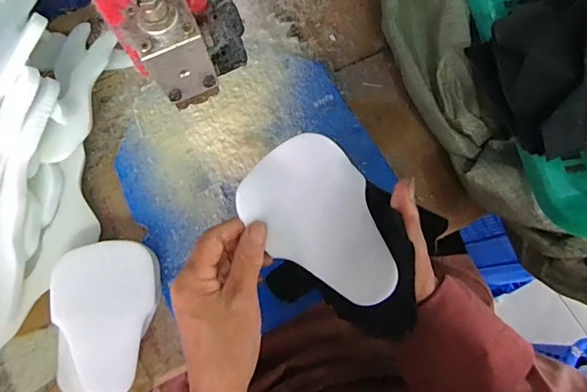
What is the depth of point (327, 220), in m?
0.341
